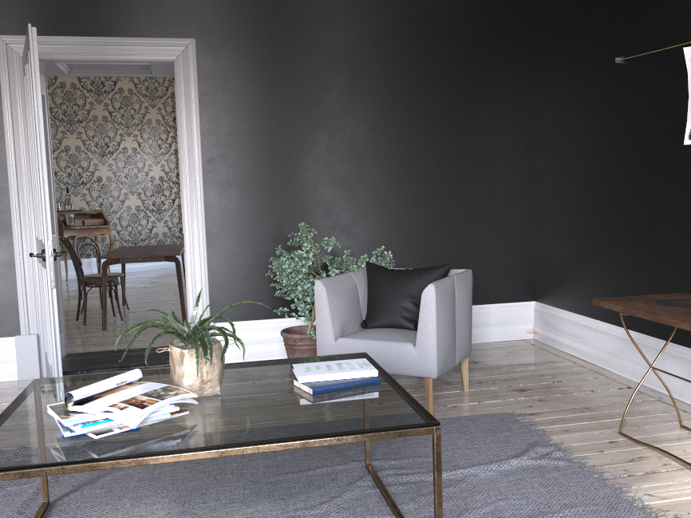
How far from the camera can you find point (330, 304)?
4275 millimetres

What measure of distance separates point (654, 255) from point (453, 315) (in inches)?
55.9

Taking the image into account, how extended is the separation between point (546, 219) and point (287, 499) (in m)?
3.71

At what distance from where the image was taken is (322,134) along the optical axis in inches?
225

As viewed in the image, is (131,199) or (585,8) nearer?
(585,8)

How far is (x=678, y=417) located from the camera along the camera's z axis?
374 centimetres

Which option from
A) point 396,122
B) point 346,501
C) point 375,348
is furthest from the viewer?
point 396,122

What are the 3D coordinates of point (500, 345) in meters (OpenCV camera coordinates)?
(1.31, 0.73, 5.93)

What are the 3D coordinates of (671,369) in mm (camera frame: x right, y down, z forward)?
(2023, 684, 4321)

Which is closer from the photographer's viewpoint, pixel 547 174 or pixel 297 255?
pixel 297 255

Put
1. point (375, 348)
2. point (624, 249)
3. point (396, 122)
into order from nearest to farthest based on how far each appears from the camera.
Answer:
1. point (375, 348)
2. point (624, 249)
3. point (396, 122)

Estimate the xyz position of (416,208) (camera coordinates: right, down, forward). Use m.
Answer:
(0.60, -0.42, 5.92)

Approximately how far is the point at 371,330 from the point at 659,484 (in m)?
1.85

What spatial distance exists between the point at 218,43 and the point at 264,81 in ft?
1.46

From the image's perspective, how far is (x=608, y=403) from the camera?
422 centimetres

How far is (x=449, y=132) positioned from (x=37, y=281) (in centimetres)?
345

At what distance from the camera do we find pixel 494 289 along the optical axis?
6105mm

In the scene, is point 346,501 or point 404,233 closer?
point 346,501

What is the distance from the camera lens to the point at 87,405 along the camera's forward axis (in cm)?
224

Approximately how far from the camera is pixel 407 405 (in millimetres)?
2438

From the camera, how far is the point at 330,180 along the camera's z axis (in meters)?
5.76

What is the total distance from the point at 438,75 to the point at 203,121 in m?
1.95

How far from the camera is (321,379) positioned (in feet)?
8.84
